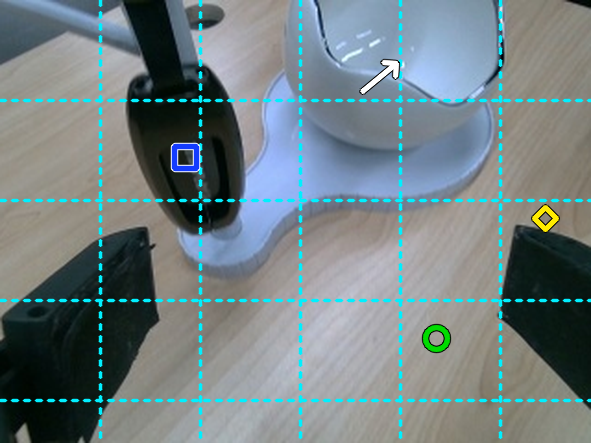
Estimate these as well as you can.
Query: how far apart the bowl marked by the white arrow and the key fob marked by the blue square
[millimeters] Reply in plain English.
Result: distance from the bowl marked by the white arrow to the key fob marked by the blue square is roughly 205 millimetres
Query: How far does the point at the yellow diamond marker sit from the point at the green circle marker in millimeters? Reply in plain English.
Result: The real-world distance between the point at the green circle marker and the point at the yellow diamond marker is approximately 113 millimetres.
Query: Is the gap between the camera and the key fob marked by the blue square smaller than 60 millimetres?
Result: Nope
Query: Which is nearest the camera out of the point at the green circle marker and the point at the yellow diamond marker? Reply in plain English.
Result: Measured from the camera, the closer of the point at the green circle marker and the point at the yellow diamond marker is the point at the green circle marker.
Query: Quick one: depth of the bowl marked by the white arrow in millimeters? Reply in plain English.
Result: Seen from the camera, the bowl marked by the white arrow lies at a depth of 294 millimetres.
